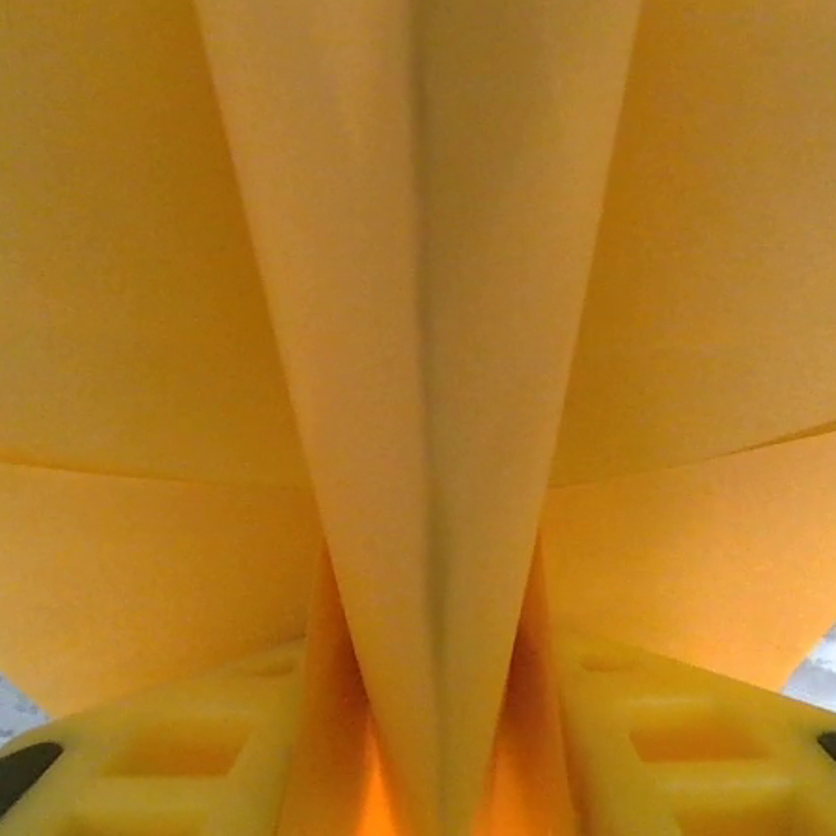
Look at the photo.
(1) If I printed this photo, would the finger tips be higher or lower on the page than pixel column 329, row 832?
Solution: higher
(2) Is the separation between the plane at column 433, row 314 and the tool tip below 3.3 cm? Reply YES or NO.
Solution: NO
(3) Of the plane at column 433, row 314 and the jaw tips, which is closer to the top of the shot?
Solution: the plane at column 433, row 314
